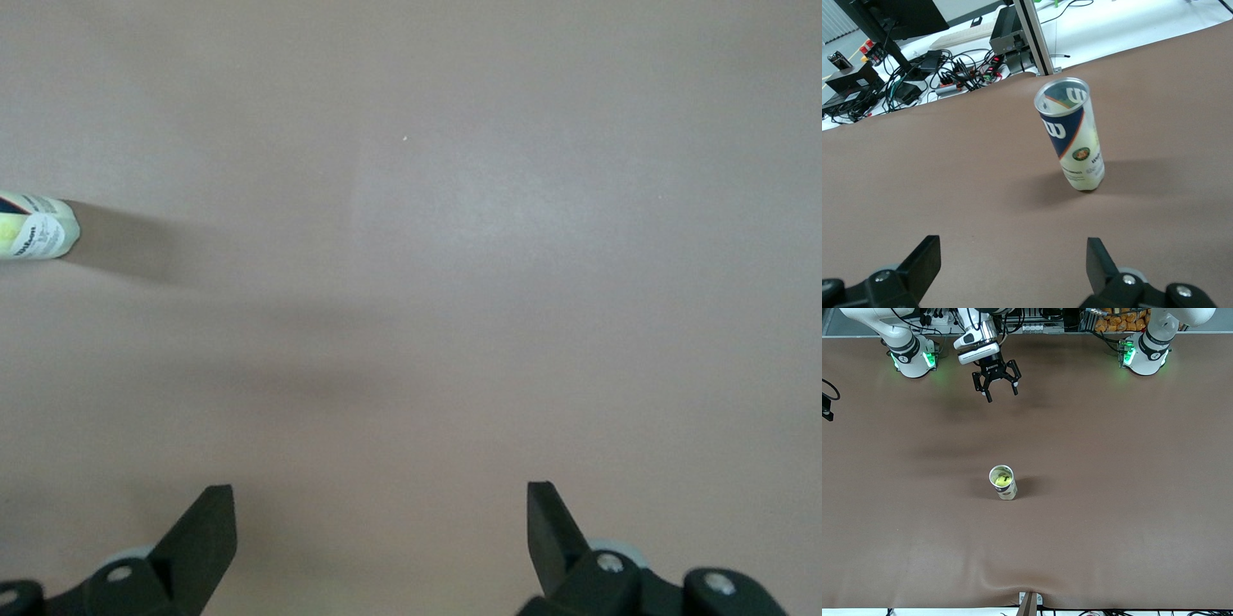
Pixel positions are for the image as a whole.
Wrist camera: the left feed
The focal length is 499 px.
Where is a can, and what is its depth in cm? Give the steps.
Position in the image: (34, 230)
Edges: (41, 197), (41, 260)
Apparent span = 260 - 197 = 63 px
Physical span ≈ 6.8 cm
Depth = focal length × physical span / apparent span = 499 × 6.8 / 63 = 53.9 cm
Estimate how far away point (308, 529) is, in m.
0.647
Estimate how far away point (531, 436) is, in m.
0.634
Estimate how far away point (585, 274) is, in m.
0.608
